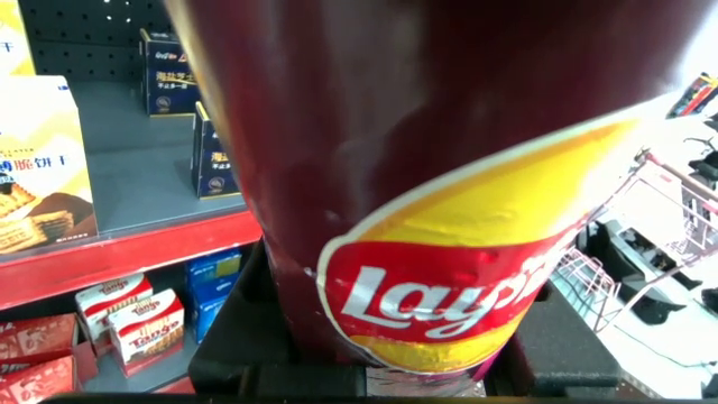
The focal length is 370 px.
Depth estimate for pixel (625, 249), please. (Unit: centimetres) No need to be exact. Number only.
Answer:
183
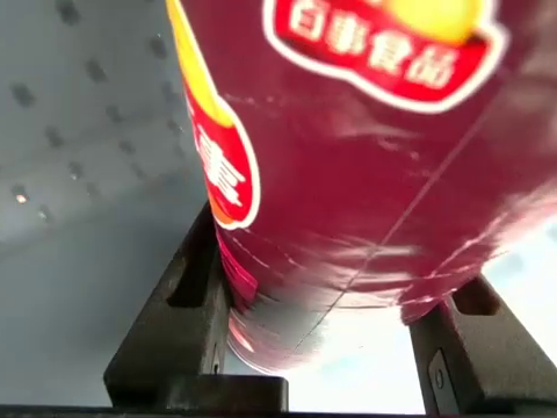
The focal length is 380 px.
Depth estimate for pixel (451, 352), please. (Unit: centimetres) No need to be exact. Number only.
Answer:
8
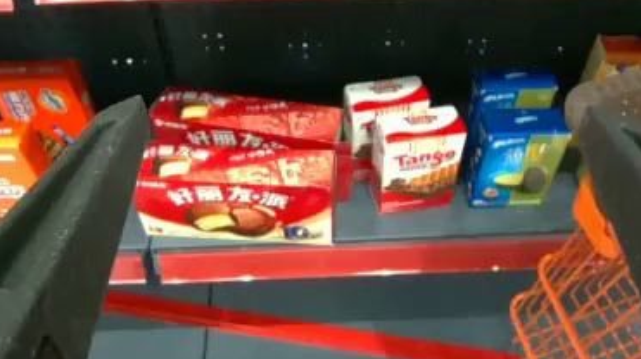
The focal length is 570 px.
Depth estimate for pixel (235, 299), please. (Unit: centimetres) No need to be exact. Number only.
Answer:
108
